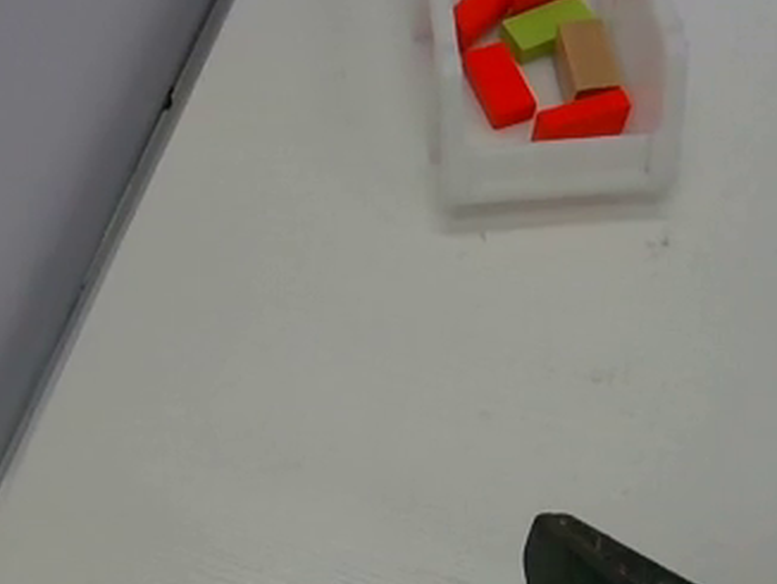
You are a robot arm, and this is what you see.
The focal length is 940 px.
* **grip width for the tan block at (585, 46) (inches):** 1.3
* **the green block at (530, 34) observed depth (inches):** 21.1
